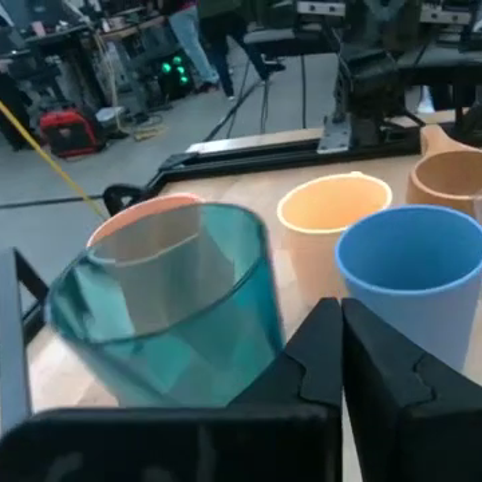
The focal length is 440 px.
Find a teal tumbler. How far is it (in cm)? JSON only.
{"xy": [185, 362], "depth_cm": 14.8}
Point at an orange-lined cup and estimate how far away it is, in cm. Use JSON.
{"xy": [331, 201], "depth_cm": 36.3}
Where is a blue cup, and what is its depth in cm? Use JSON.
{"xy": [414, 252], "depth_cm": 27.0}
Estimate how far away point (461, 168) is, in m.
0.407
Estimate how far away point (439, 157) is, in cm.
40.6
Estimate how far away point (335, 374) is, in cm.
6.7
